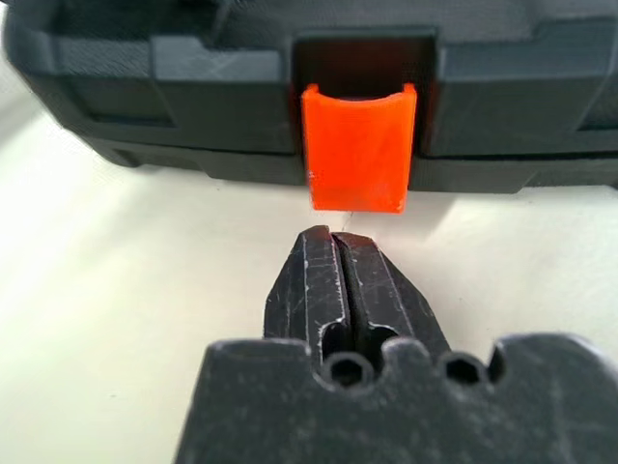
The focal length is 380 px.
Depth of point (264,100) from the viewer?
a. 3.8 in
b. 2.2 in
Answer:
a
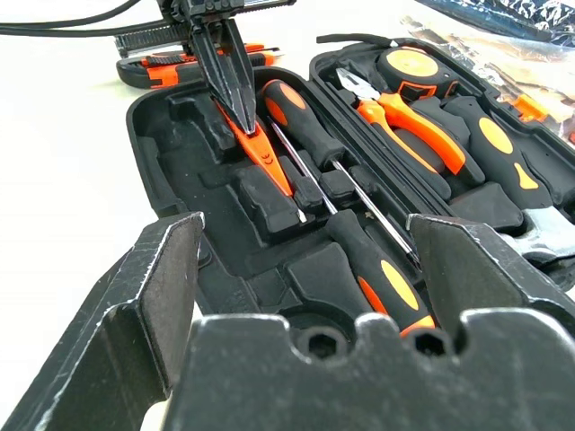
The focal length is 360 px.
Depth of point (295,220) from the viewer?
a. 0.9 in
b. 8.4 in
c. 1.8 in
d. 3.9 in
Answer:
b
